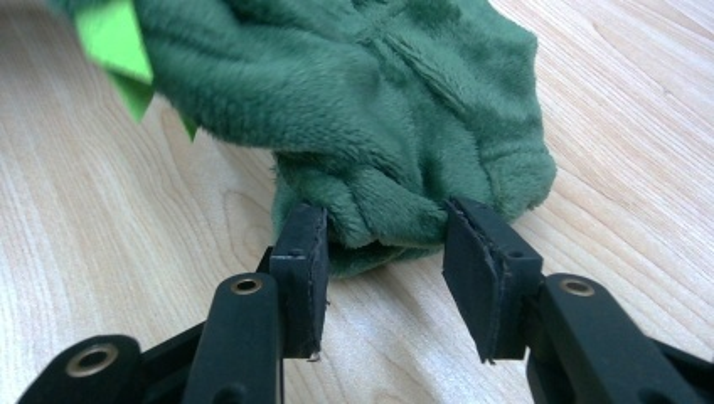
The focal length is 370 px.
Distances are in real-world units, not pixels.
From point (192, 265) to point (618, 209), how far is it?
179 millimetres

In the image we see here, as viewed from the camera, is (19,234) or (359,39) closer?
(359,39)

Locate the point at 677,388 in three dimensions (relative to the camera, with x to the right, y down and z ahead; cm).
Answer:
(4.2, 2.4, 4.7)

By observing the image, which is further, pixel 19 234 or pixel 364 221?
pixel 19 234

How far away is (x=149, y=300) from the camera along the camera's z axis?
132 mm

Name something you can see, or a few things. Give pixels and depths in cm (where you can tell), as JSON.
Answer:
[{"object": "cloth", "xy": [337, 93], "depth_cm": 8.7}, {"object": "light green tag", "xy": [113, 41]}]

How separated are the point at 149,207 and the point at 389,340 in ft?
0.36

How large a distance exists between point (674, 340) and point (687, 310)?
1.5 cm

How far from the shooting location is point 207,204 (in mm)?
150

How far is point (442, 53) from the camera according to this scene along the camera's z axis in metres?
0.11

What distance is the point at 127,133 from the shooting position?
16.5 centimetres

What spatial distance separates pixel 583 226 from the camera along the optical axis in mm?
154

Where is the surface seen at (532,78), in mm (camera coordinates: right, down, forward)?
(60, -42, 122)

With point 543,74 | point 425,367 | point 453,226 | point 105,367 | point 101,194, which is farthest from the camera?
point 543,74

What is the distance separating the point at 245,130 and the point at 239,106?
10mm

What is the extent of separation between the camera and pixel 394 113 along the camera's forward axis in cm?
10.0

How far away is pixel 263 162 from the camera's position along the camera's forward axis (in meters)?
0.16

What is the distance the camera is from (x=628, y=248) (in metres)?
0.15
